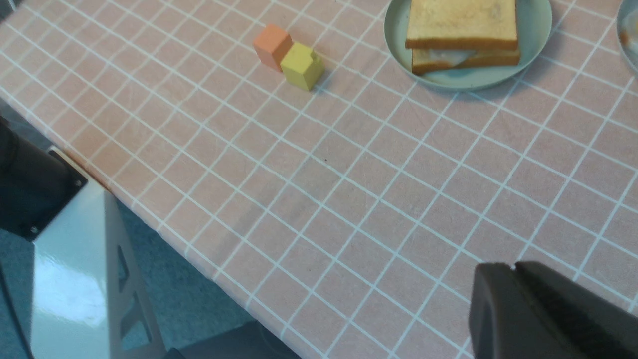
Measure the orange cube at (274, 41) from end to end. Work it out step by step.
True size ≈ 4.8 cm
Endpoints: (264, 64), (281, 29)
Size in pixels = sqrt((281 - 264)^2 + (64 - 29)^2) = 39 px
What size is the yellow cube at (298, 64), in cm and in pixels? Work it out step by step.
True size ≈ 4.7 cm
Endpoints: (286, 55), (318, 79)
Size in pixels = sqrt((318 - 286)^2 + (79 - 55)^2) = 40 px
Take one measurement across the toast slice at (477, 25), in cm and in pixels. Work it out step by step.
True size ≈ 11.3 cm
Endpoints: (408, 25), (516, 25)
Size in pixels = 516 - 408 = 108 px
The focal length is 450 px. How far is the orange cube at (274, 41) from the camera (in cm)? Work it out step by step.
Distance = focal length * true size / size in pixels = 450 * 4.8 / 39 = 55.4 cm
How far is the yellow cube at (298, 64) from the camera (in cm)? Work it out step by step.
Distance = focal length * true size / size in pixels = 450 * 4.7 / 40 = 52.9 cm
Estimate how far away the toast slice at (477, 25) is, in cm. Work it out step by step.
Distance = focal length * true size / size in pixels = 450 * 11.3 / 108 = 47.1 cm
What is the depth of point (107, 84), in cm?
63.5
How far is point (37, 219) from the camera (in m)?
0.54
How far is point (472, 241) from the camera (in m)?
0.44
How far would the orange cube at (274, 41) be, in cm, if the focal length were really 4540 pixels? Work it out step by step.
Distance = focal length * true size / size in pixels = 4540 * 4.8 / 39 = 558.8 cm
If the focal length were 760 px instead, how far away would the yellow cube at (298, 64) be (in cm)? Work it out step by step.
Distance = focal length * true size / size in pixels = 760 * 4.7 / 40 = 89.3 cm
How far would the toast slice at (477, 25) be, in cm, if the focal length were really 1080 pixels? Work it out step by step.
Distance = focal length * true size / size in pixels = 1080 * 11.3 / 108 = 113.0 cm
